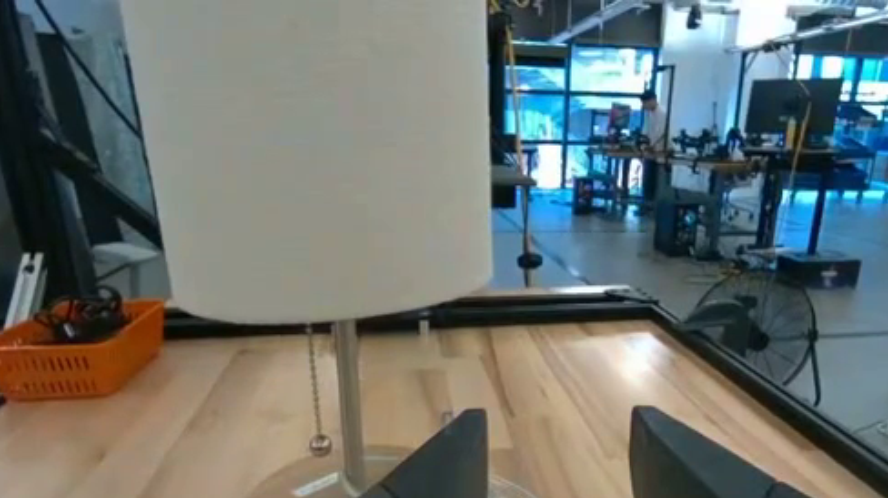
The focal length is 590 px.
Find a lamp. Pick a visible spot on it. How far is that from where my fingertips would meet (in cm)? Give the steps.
Where the fingertips would meet: pixel (565, 431), depth ~ 10.9 cm
Lamp: pixel (333, 164), depth ~ 21.9 cm
Ahead = object depth - fingertip depth = 21.9 - 10.9 = 11.0 cm
Right of the fingertips ~ -7.6 cm
Down from the fingertips ~ -8.1 cm
Straight-line distance = sqrt(ahead**2 + right**2 + down**2) = sqrt(11.0**2 + (-7.6)**2 + (-8.1)**2) = 15.6 cm
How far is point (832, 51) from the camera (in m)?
4.767
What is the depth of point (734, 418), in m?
0.535
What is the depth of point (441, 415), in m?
0.533
